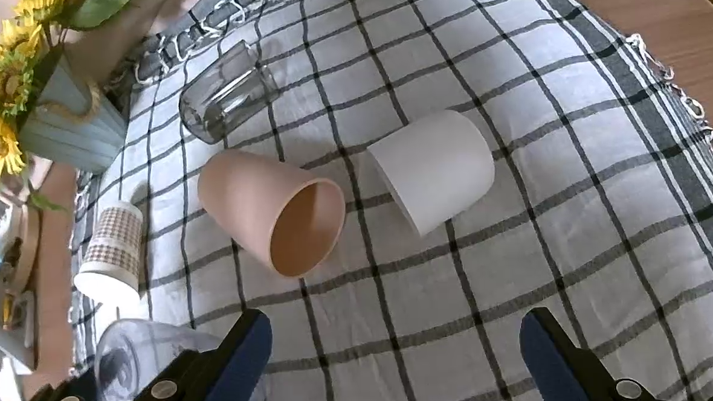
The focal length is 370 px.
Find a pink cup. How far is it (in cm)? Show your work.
Position in the image: (293, 221)
Opposite edges: (250, 253), (286, 164)
Span in pixels = √((286 − 250)² + (253 − 164)²) = 96 px
Physical span ≈ 6.5 cm
Distance = focal length × physical span ÷ span in pixels = 370 × 6.5 ÷ 96 = 25.1 cm
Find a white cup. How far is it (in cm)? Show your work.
Position in the image: (435, 164)
Opposite edges: (411, 124), (464, 209)
Span in pixels = √((464 − 411)² + (209 − 124)²) = 100 px
Physical span ≈ 6.3 cm
Distance = focal length × physical span ÷ span in pixels = 370 × 6.3 ÷ 100 = 23.3 cm
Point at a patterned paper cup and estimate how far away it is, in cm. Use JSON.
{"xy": [106, 278], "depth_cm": 26.6}
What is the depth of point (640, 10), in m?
0.29
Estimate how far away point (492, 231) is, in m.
0.25
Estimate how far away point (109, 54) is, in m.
0.40
